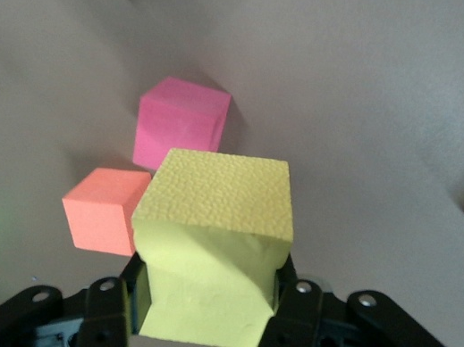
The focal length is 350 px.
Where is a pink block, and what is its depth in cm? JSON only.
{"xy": [182, 114], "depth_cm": 25.7}
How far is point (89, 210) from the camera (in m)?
0.319
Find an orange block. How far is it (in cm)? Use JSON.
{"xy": [101, 204], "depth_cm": 31.4}
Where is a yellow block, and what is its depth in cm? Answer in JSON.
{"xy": [212, 219], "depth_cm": 12.3}
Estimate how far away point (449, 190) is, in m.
0.304
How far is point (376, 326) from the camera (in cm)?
9.4
